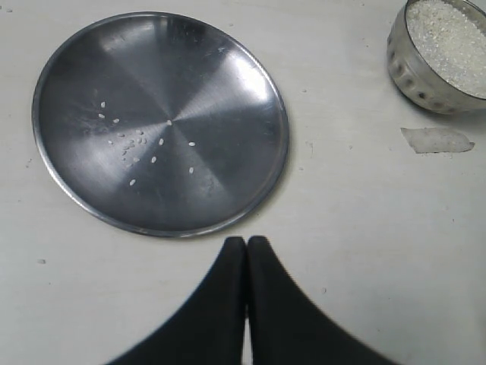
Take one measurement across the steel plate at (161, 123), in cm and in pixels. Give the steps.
True span ≈ 19.8 cm
Edge pixels: (33, 124), (288, 124)
Span in pixels = 288 - 33 = 255 px
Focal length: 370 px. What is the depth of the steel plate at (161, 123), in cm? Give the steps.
Depth = focal length × true span / span in pixels = 370 × 19.8 / 255 = 28.7 cm
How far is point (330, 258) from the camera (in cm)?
30.6
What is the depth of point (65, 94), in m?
0.286
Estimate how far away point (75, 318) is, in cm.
23.8
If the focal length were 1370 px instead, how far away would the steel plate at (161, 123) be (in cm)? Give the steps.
Depth = focal length × true span / span in pixels = 1370 × 19.8 / 255 = 106.4 cm
